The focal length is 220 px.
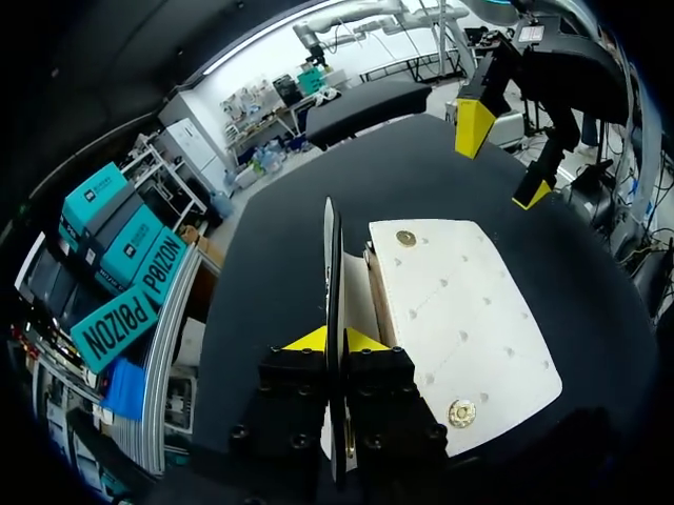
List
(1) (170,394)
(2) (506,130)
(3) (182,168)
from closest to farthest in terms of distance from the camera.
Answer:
(1) (170,394)
(2) (506,130)
(3) (182,168)

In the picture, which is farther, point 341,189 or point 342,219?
point 341,189

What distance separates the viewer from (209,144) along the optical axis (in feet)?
12.595

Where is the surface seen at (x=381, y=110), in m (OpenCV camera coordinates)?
(0.219, -0.678, 0.913)

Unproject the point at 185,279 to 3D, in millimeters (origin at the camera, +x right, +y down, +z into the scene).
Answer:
(-616, 117, 757)

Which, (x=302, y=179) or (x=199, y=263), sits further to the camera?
(x=199, y=263)

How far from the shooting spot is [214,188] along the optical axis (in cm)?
345.1

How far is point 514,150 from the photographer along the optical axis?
132.3 centimetres

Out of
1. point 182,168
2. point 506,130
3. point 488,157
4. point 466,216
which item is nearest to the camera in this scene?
point 466,216

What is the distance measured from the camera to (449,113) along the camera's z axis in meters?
1.719

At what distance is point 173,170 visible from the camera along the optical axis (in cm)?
273.5

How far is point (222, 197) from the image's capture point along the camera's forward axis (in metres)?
3.283

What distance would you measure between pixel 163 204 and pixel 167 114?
2.716 meters

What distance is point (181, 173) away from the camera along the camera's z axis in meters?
3.069

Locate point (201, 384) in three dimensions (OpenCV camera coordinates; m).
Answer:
(-0.249, 0.247, 0.300)

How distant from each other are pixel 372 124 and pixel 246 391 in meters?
1.125

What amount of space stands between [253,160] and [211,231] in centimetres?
159.5

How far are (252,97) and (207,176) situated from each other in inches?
83.96

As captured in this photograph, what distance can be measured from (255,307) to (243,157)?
15.571ft

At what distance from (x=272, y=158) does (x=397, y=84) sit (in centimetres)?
294.0

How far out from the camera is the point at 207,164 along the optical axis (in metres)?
3.576

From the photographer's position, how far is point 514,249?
210mm

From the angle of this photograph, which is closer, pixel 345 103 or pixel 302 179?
pixel 302 179
